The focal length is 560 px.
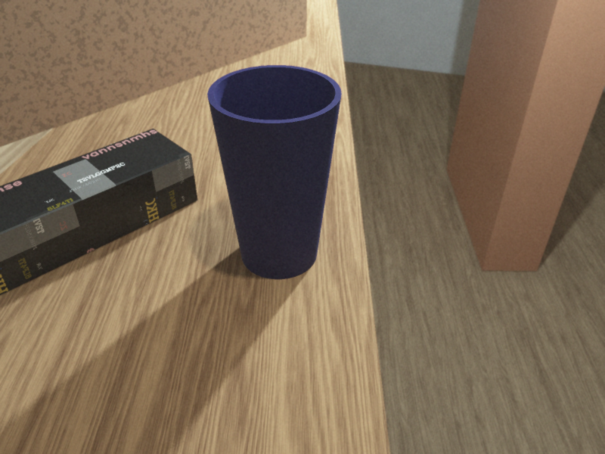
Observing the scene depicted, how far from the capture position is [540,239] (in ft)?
5.283

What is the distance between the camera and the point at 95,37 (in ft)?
1.468

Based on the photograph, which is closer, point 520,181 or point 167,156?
point 167,156

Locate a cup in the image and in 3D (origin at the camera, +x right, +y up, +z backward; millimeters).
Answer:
[276,161], at (-12, 31, -260)

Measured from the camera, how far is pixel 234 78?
287 mm

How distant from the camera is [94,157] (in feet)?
1.146

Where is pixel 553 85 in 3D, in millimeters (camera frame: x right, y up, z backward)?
(592, 335, -1316)

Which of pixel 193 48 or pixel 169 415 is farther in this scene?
pixel 193 48

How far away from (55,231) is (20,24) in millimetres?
186

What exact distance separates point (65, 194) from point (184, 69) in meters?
0.244

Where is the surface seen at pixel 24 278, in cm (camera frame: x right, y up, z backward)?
(-15.6, -2.9, -31.3)

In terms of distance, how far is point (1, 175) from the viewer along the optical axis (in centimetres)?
40.1

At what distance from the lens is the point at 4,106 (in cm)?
42.0

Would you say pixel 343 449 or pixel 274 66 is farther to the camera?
pixel 274 66

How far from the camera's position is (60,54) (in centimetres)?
43.3

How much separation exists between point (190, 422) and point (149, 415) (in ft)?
0.063

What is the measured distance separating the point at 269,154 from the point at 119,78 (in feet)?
0.916

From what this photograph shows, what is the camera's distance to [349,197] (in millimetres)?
381
